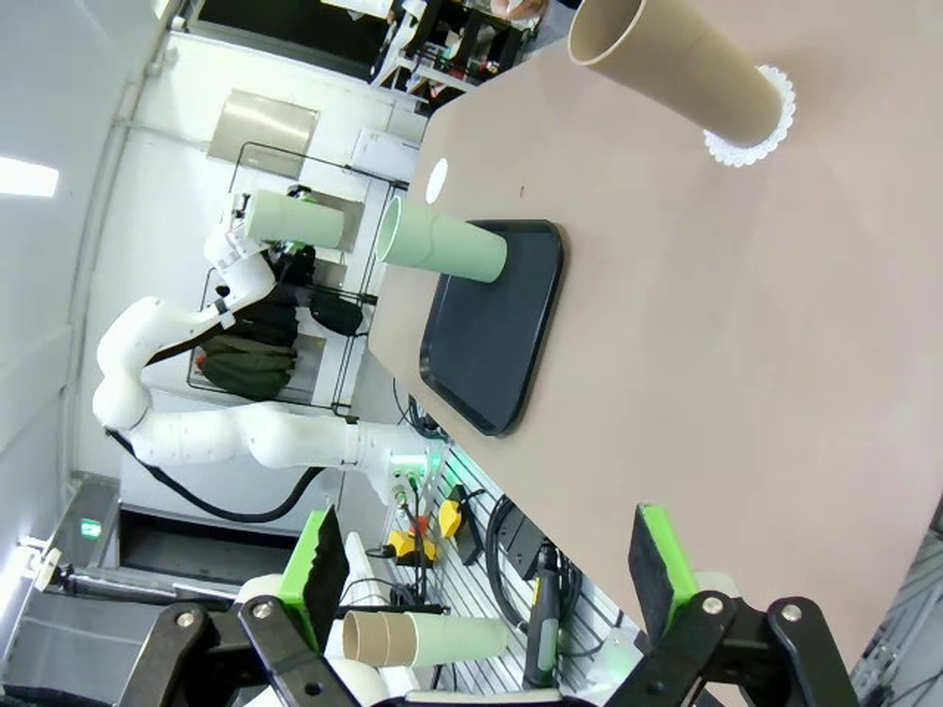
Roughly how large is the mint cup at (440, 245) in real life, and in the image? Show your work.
Real size: about 17.1 cm
Edges: (381, 226), (503, 266)
Size in the image = sqrt((503 - 381)^2 + (266 - 226)^2) = 128 px
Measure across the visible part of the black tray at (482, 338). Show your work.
Real size: about 26.5 cm
Edges: (461, 413), (517, 221)
Size in the image = sqrt((517 - 461)^2 + (413 - 221)^2) = 200 px
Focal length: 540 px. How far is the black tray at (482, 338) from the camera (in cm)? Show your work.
Distance = focal length * real size / size in the image = 540 * 26.5 / 200 = 71.5 cm
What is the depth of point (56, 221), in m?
2.66
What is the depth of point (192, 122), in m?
3.58
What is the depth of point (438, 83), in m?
3.16
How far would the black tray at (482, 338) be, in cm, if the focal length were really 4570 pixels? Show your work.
Distance = focal length * real size / size in the image = 4570 * 26.5 / 200 = 605.5 cm
